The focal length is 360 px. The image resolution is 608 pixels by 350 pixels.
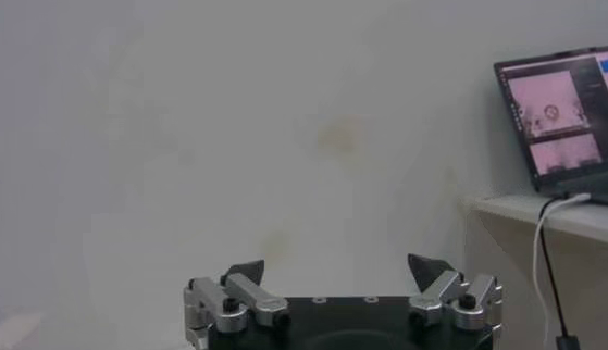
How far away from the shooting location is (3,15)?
0.61m

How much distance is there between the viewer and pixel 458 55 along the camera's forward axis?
0.72 m

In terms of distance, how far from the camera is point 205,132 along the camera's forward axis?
2.132 ft

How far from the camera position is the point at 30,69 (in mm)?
612

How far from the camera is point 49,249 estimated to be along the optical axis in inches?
24.84

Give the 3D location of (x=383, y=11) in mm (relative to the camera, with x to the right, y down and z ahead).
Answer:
(155, -319, 696)

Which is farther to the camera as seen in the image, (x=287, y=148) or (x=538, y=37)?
(x=538, y=37)

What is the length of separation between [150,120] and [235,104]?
0.486 ft

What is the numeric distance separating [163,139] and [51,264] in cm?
28.8

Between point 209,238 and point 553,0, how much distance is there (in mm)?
876

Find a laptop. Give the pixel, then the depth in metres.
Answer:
(583,111), 0.697 metres

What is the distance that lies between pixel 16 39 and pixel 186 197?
1.220ft

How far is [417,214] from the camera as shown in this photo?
71.2 centimetres

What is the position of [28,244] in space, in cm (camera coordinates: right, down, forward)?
(-47.2, 11.9, 62.8)

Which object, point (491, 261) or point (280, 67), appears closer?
point (280, 67)

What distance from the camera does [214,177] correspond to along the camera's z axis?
65.5 centimetres

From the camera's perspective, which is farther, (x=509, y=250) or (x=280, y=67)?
(x=509, y=250)

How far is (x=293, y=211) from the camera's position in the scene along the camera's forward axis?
26.62 inches
